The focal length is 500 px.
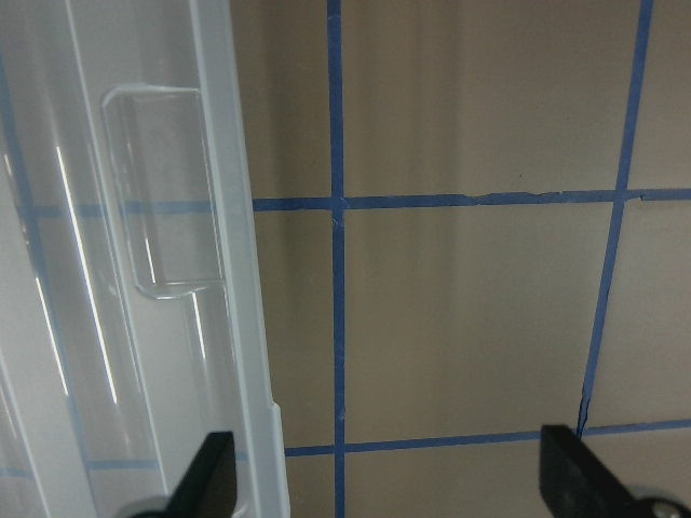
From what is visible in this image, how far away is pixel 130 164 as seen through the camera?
381 mm

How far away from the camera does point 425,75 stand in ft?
1.24

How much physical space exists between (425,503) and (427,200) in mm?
318

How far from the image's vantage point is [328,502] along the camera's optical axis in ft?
1.65

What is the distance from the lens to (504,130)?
39.6 cm

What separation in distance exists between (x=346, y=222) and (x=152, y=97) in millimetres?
172

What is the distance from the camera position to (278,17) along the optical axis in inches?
14.03

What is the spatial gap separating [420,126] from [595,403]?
32.3 centimetres

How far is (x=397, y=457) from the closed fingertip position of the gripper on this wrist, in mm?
361

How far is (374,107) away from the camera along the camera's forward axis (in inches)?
15.04

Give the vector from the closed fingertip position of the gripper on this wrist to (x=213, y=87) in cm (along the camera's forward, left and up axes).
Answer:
(2.8, 6.2, 12.2)

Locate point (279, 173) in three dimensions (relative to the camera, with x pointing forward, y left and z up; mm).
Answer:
(392, 54, 67)

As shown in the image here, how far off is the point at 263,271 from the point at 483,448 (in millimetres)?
282

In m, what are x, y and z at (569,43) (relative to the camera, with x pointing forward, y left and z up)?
(0.379, -0.168, 0.163)

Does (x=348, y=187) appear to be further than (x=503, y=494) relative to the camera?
No

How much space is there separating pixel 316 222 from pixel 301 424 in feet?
0.64

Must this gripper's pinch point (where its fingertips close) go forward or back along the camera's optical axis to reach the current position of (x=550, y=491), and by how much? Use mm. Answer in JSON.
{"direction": "back", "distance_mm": 23}

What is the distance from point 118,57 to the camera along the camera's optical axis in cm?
35.6

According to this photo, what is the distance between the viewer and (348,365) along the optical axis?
454 mm

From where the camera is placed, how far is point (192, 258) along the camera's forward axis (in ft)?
1.34

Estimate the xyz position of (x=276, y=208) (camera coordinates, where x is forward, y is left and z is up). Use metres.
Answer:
(0.401, 0.057, 0.040)

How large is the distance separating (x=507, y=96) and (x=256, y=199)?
0.21 metres

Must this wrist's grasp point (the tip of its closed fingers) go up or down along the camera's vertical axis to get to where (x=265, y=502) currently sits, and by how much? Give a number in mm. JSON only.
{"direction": "down", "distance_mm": 61}

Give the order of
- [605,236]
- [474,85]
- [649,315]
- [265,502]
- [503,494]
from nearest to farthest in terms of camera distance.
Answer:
1. [265,502]
2. [474,85]
3. [605,236]
4. [649,315]
5. [503,494]

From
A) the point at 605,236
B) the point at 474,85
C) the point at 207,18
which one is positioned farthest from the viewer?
the point at 605,236

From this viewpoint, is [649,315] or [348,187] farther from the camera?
[649,315]

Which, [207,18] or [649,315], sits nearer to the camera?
[207,18]
